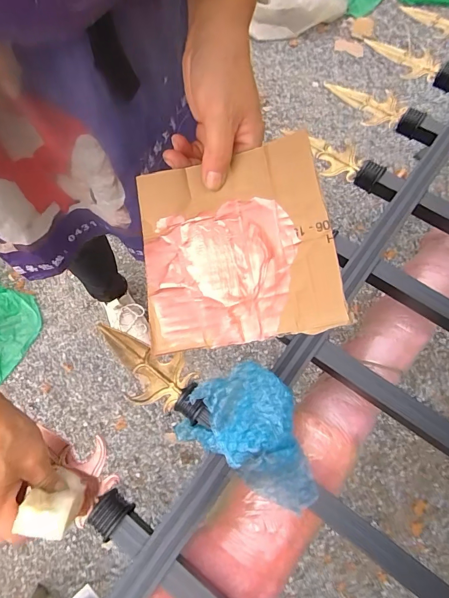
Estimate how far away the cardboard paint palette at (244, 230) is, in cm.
29.0
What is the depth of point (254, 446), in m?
0.35
